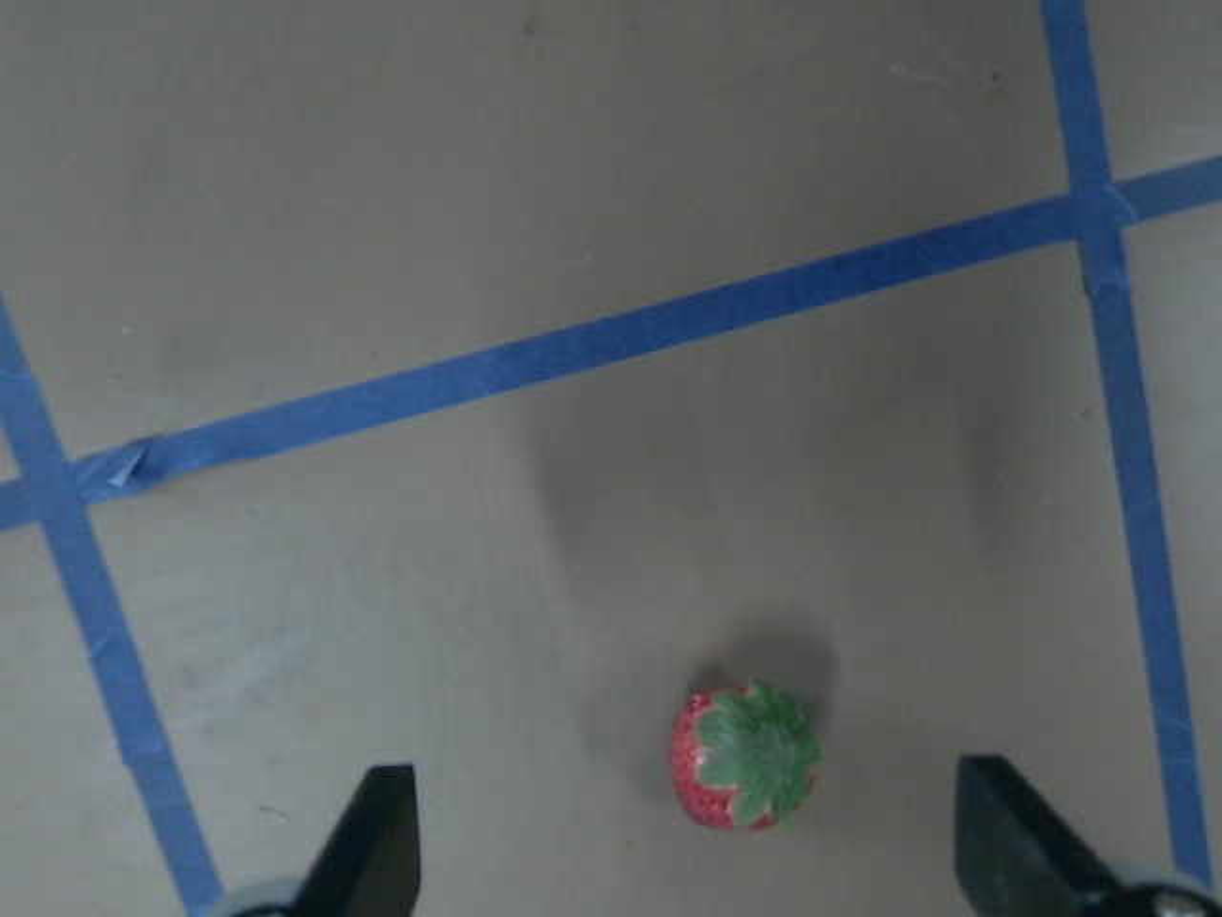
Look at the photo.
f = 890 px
Input: How wide does the small red strawberry measure?
Options: 0.03 meters | 0.05 meters
Output: 0.03 meters
Input: Find the depth of the small red strawberry.
Options: 0.40 meters | 0.18 meters | 0.86 meters | 0.08 meters
Output: 0.18 meters
